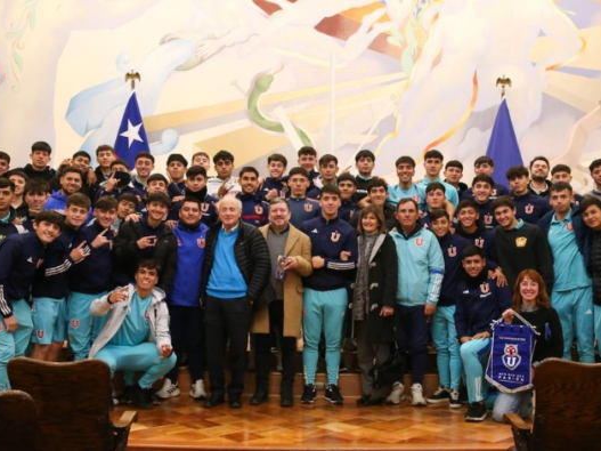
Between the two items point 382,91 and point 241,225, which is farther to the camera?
point 382,91

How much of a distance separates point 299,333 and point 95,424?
7.69ft

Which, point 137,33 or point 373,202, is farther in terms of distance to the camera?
point 137,33

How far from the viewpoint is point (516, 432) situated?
11.7 feet

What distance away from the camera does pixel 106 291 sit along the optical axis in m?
5.39

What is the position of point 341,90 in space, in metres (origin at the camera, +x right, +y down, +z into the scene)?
(0.47, -1.55, 8.86)

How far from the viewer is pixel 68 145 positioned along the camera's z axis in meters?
9.03

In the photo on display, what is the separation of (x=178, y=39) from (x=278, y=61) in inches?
47.5

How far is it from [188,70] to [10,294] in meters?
4.72

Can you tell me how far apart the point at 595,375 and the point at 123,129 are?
6440 millimetres

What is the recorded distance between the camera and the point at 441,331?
5.74 metres

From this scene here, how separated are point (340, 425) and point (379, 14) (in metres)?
5.48

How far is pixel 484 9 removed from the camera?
8.82 meters

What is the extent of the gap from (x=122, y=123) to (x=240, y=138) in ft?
4.45

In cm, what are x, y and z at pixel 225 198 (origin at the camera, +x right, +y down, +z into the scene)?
(-55, -20, 555)

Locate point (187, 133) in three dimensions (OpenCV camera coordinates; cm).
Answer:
(-132, -108, 893)

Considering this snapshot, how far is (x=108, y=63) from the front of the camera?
29.5ft

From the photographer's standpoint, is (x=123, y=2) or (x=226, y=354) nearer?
(x=226, y=354)

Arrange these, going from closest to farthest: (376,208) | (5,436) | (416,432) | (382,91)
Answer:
(5,436) < (416,432) < (376,208) < (382,91)

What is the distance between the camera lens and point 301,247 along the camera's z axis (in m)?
5.62

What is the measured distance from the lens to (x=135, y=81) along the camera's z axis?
894 centimetres

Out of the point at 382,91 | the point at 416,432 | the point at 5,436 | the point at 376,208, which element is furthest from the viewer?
the point at 382,91

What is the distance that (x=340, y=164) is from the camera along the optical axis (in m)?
8.86
